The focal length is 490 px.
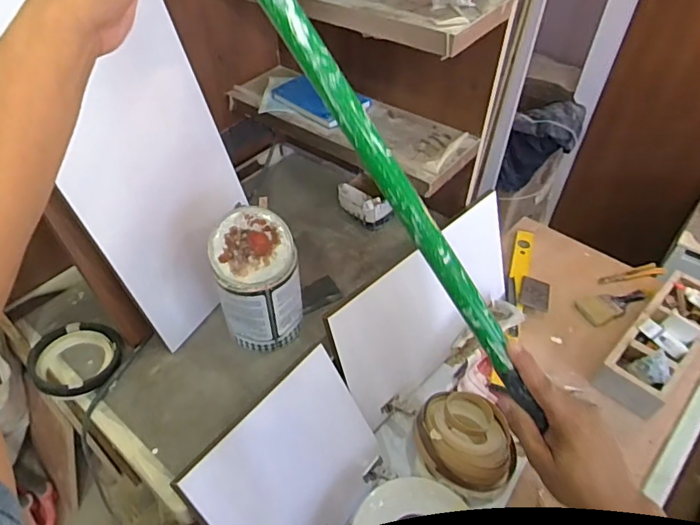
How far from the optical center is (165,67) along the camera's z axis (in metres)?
0.872

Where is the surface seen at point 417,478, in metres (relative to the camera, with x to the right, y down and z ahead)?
(0.135, 0.443, 1.028)

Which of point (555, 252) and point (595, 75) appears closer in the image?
point (555, 252)

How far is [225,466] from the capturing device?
0.825 metres

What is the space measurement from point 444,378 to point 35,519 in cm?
131.6

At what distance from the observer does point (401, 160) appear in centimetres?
103.3

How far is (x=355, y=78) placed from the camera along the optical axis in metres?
1.246

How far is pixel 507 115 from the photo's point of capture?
5.112 ft

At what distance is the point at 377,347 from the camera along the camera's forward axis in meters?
1.067

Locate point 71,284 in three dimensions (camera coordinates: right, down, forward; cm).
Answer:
(-65.8, 5.2, 110.9)

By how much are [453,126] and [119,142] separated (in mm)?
716

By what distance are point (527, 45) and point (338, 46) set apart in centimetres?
53.4

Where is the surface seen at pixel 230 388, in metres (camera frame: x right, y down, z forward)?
(-0.238, 0.249, 0.957)

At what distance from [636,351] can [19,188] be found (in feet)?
4.426

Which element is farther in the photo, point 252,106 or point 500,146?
point 500,146

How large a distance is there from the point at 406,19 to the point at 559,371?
97.5 cm

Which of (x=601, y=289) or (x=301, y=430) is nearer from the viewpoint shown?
(x=301, y=430)

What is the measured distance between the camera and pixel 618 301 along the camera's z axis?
4.849ft

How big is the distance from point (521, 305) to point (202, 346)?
0.893m

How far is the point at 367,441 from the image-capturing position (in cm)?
104.6

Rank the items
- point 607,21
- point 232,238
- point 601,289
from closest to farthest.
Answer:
1. point 232,238
2. point 601,289
3. point 607,21

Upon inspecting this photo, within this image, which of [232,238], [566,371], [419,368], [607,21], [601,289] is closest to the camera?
[232,238]

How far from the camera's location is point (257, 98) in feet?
4.071
